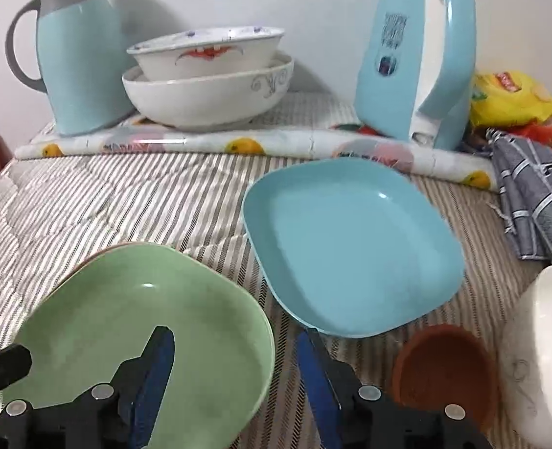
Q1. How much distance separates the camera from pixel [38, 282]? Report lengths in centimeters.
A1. The depth is 18.4 cm.

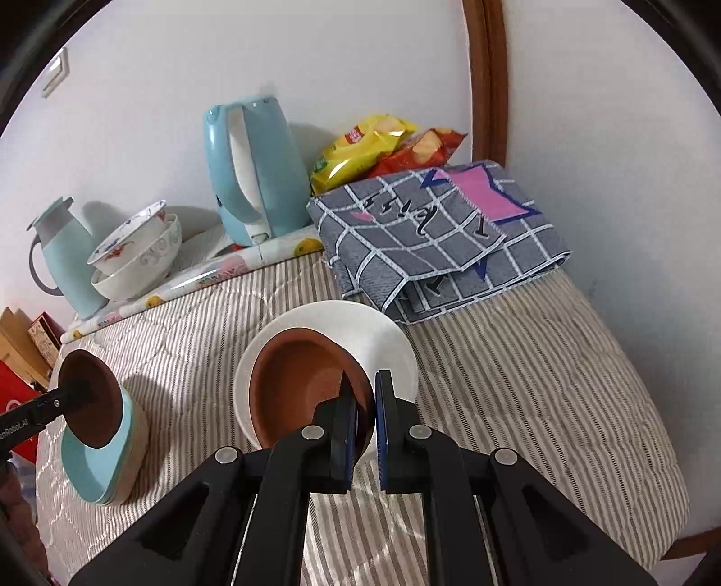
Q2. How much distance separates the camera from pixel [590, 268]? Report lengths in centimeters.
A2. The depth is 33.6 cm.

